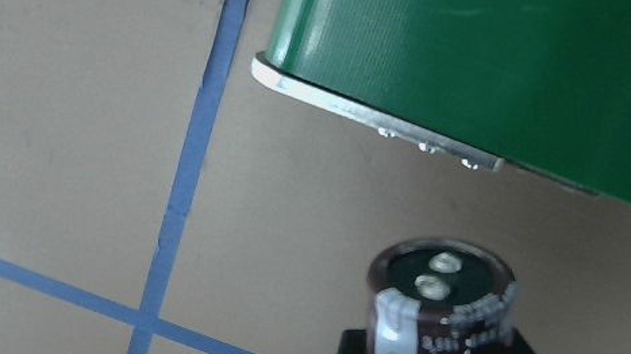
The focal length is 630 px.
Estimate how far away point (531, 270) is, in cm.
28.2
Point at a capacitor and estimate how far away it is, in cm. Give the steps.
Pixel: (445, 293)
Edge pixels: (367, 349), (509, 352)
Apparent size = sqrt((509 - 367)^2 + (352 - 349)^2) = 142 px
Real size: about 2.9 cm
Distance = focal length * real size / apparent size = 630 * 2.9 / 142 = 12.9 cm
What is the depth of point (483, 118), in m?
0.187
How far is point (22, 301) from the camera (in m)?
0.311
